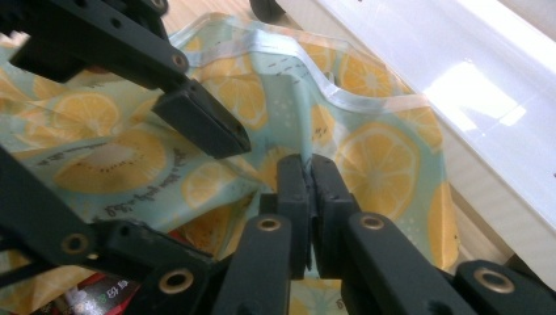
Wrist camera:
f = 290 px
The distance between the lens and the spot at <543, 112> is 225 mm.
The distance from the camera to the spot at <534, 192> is 192 mm.
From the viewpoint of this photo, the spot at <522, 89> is 234 mm away.
